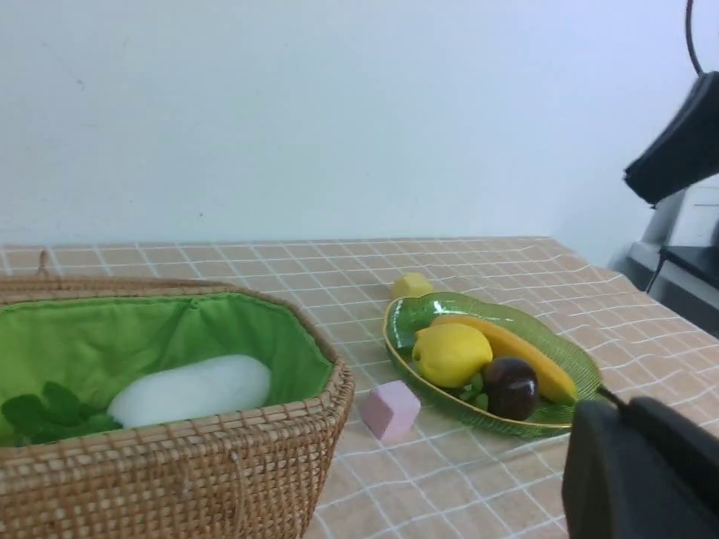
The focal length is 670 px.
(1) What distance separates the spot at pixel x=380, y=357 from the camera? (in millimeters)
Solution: Somewhere near 718 mm.
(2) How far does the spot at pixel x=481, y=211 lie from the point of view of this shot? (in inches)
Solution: Close to 43.5 in.
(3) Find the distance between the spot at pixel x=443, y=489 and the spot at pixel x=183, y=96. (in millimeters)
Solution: Straight line: 511 mm.
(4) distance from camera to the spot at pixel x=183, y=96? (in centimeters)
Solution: It's 77.1 cm away.
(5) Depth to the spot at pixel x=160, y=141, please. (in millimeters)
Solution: 783 mm.
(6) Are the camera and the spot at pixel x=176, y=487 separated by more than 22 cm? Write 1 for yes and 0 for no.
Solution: 1
